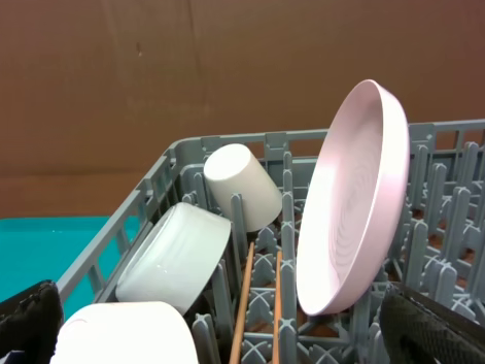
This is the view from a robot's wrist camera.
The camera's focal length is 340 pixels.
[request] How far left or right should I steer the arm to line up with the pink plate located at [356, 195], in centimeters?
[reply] Right 11.3 centimeters.
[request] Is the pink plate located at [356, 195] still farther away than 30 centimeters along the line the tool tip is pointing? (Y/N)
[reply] N.
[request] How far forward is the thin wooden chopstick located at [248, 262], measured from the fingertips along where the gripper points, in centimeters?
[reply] 21.2 centimeters.
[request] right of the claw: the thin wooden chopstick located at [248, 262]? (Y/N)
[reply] Y.
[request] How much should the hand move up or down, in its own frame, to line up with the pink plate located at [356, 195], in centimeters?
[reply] Down 5.7 centimeters.
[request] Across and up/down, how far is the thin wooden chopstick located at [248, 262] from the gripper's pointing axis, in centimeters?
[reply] Right 2.9 centimeters, down 15.7 centimeters.
